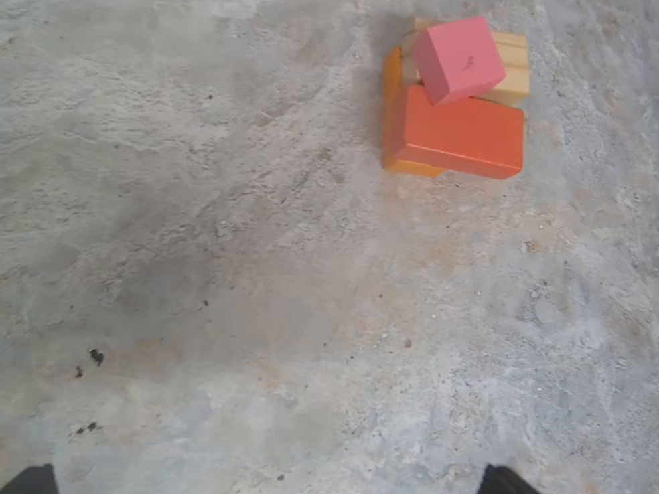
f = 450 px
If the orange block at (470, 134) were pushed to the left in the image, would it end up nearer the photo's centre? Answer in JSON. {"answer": "yes"}
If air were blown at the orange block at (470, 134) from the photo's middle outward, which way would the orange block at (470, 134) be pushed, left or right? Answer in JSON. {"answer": "right"}
